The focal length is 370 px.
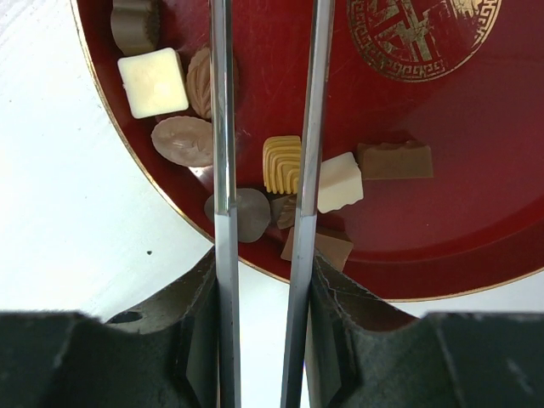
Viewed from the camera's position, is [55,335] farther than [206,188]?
No

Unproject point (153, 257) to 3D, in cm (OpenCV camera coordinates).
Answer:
(-7.4, 3.3, 22.7)

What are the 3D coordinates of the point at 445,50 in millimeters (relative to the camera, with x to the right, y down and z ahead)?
(83, -73, 176)

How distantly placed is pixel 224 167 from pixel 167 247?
145 millimetres

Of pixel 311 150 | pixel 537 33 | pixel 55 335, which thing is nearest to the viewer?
pixel 55 335

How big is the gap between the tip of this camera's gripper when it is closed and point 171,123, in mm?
76

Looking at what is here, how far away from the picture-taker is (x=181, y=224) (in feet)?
0.715

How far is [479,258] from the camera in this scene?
0.699 feet

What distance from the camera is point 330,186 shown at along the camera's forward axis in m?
0.178

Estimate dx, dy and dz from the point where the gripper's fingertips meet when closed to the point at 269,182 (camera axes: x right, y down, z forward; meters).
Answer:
(0.002, -0.028, 0.028)

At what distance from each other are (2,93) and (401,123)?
8.15 inches

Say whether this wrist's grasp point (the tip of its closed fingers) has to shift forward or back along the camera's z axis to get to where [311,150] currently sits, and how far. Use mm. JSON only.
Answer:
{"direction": "back", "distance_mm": 56}

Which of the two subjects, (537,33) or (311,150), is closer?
(311,150)

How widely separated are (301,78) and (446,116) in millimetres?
78

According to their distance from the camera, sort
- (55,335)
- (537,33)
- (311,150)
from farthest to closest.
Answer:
(537,33) > (311,150) > (55,335)

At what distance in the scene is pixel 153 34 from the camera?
0.523 ft

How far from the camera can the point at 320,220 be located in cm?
21.0

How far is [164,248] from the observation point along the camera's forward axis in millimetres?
225

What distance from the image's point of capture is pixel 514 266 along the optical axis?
203mm

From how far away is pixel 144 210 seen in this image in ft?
0.703

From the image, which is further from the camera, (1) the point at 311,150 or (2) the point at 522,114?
(2) the point at 522,114

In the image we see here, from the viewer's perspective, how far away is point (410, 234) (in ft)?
0.712

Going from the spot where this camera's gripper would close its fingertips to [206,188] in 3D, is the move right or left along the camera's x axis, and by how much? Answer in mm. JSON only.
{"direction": "left", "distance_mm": 33}

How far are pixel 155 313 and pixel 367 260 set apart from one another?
0.166 meters

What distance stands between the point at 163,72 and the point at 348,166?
0.318ft

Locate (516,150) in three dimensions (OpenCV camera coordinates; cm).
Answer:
(13.1, -2.9, 19.7)

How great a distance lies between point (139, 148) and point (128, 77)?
0.032 meters
